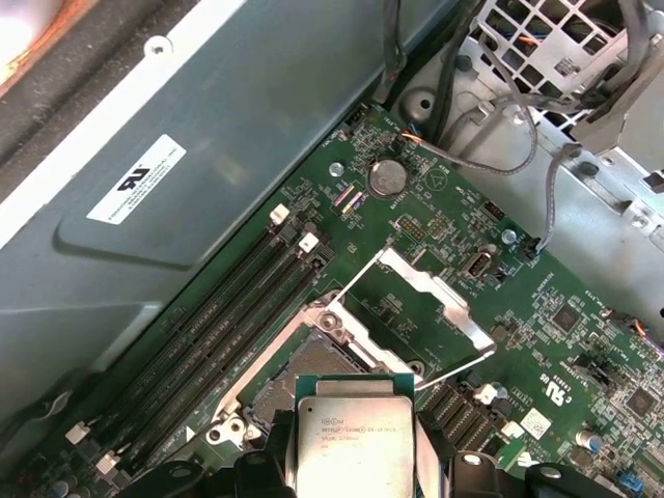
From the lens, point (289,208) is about 0.222 meters away.
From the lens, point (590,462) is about 0.212 meters away.
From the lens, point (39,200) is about 0.071 meters away.
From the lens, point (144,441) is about 0.208 meters away.
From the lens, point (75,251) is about 0.112 meters away.
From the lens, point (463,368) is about 0.204 meters away.
